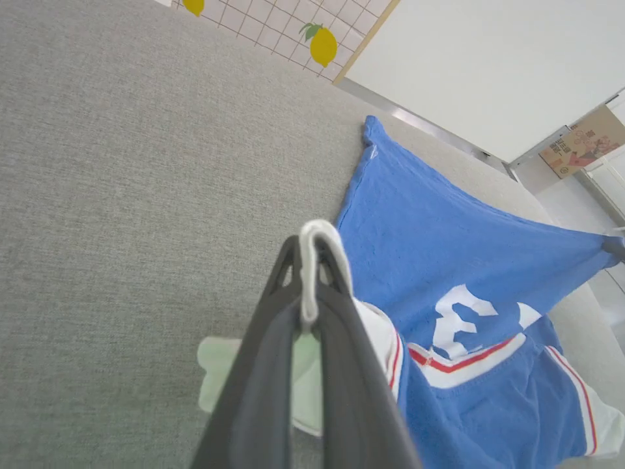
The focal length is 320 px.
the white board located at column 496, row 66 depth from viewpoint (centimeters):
113.5
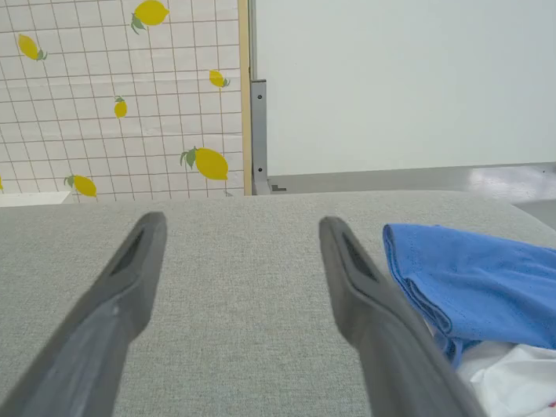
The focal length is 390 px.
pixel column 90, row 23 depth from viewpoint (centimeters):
77.2
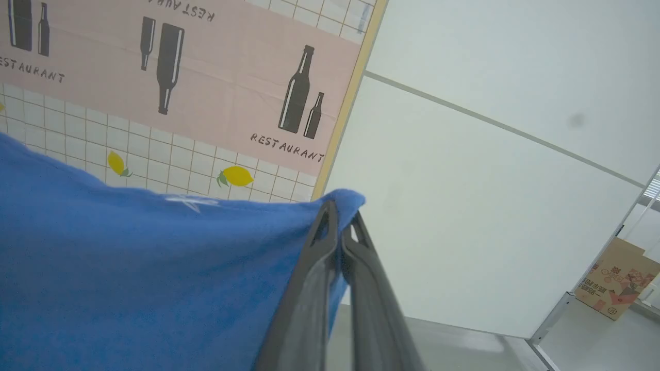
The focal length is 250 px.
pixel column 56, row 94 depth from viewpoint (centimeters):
52.7
